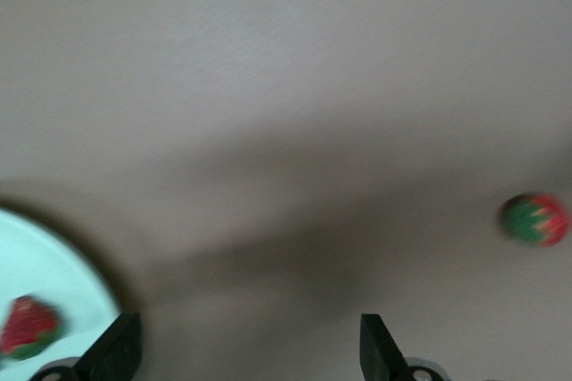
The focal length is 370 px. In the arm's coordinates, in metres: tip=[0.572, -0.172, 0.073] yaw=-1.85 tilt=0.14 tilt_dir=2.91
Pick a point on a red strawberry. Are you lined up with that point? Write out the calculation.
Red strawberry: pixel (33, 327)
Spot straight below the gripper: (258, 247)
Gap right in the picture: about -0.141 m
Gap up in the picture: about -0.041 m
Picture right, in the arm's axes = (cos(yaw), sin(yaw)) = (cos(-1.85), sin(-1.85)) = (-0.276, -0.961)
Picture up, in the arm's axes = (-sin(yaw), cos(yaw)) = (0.961, -0.276)
Move = gap right * picture right + gap up * picture up = -0.141 * (-0.276, -0.961) + (-0.041) * (0.961, -0.276) = (0.000, 0.147) m
Goal = tip + move = (0.572, -0.172) + (0.000, 0.147) = (0.572, -0.025) m
Distance to move = sqrt(0.000^2 + 0.147^2) = 0.147 m
Lined up (within 0.02 m)? 0.147 >= 0.02, so no
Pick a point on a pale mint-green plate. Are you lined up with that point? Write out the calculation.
Pale mint-green plate: pixel (15, 257)
Spot straight below the gripper: (258, 247)
Gap right in the picture: about -0.157 m
Gap up in the picture: about -0.001 m
Picture right, in the arm's axes = (cos(yaw), sin(yaw)) = (cos(-1.85), sin(-1.85)) = (-0.276, -0.961)
Picture up, in the arm's axes = (-sin(yaw), cos(yaw)) = (0.961, -0.276)
Move = gap right * picture right + gap up * picture up = -0.157 * (-0.276, -0.961) + (-0.001) * (0.961, -0.276) = (0.042, 0.151) m
Goal = tip + move = (0.572, -0.172) + (0.042, 0.151) = (0.614, -0.021) m
Distance to move = sqrt(0.042^2 + 0.151^2) = 0.157 m
Lined up (within 0.02 m)? 0.157 >= 0.02, so no
